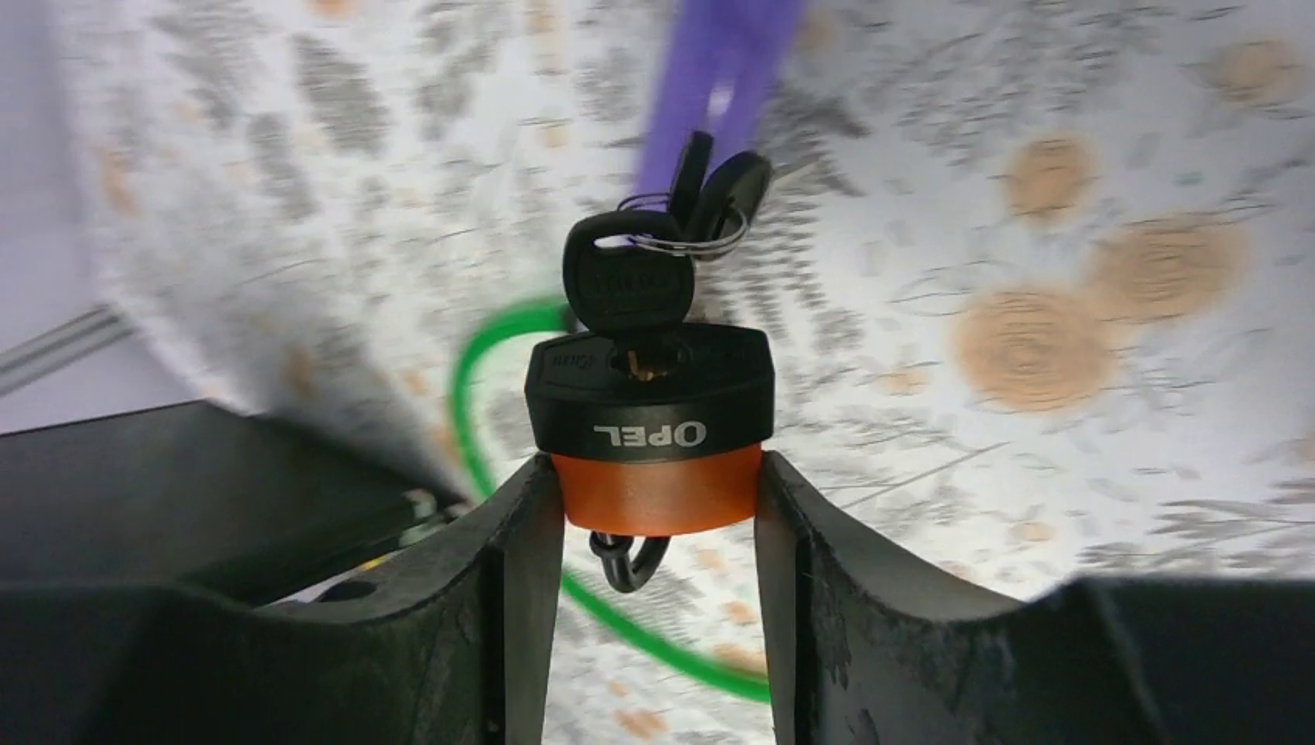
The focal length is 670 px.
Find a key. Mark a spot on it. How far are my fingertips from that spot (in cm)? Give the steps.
Where the fingertips would meet: at (660, 463), depth ~ 14.9 cm
Key: at (627, 283), depth ~ 11.5 cm
Ahead = object depth - fingertip depth = 11.5 - 14.9 = -3.4 cm
Right of the fingertips ~ -0.5 cm
Down from the fingertips ~ -3.5 cm
Distance = sqrt(ahead**2 + right**2 + down**2) = sqrt((-3.4)**2 + (-0.5)**2 + (-3.5)**2) = 4.9 cm
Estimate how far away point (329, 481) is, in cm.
45.8
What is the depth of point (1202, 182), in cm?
16.3
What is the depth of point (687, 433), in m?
0.12
